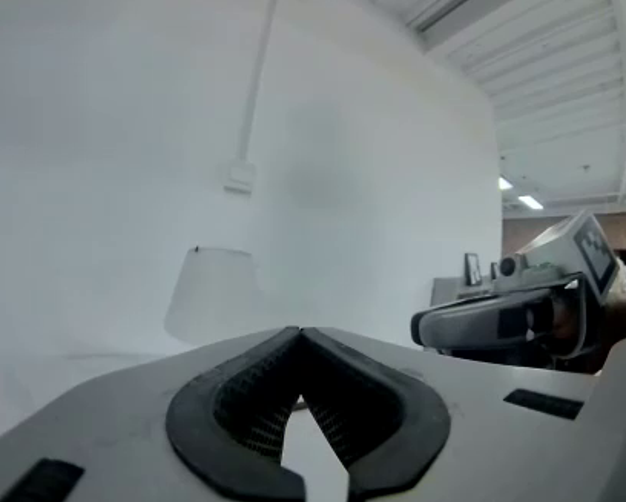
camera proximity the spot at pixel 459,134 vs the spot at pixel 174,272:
The spot at pixel 174,272.
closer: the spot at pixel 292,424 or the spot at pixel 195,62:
The spot at pixel 292,424.
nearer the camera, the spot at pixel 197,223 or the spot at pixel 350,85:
The spot at pixel 197,223.
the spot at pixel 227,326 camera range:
42.7 cm.
